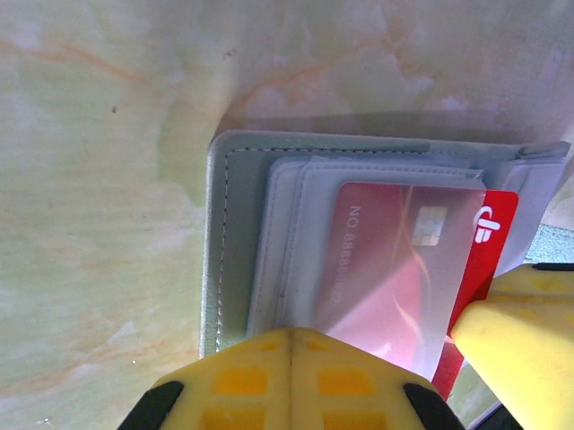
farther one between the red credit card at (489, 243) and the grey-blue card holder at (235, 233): red credit card
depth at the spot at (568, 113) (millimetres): 160
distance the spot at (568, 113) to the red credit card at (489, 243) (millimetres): 110
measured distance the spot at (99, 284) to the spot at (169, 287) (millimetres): 14
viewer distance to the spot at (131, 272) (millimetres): 69
